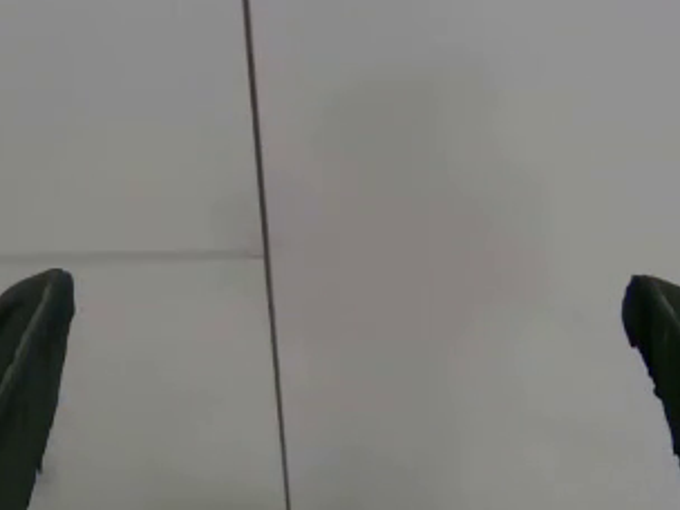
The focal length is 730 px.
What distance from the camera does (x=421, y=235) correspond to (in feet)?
0.923

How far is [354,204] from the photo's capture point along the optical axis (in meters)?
0.271

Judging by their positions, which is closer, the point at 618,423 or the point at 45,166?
the point at 45,166

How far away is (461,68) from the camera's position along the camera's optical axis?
0.786 ft

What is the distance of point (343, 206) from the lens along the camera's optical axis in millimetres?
271

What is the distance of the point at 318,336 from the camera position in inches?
12.32

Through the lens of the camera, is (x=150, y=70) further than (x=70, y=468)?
No

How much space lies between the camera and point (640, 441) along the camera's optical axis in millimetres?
375

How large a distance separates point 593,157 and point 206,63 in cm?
13.6

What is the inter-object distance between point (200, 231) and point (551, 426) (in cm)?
20.2

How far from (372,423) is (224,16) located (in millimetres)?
206

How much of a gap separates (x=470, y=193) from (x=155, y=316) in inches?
5.35

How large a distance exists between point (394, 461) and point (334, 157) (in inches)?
7.25

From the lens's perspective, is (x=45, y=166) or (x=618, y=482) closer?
(x=45, y=166)

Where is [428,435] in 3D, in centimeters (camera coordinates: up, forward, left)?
(-8.9, 36.1, -4.3)

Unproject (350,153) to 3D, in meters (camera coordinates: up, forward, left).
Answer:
(0.035, 0.257, -0.003)

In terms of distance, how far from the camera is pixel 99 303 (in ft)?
0.970

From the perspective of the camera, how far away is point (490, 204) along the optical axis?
0.899 ft

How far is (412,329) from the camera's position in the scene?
1.026ft

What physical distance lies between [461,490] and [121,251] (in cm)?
23.0

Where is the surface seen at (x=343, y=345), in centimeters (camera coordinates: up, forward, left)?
(-3.9, 31.7, -0.1)
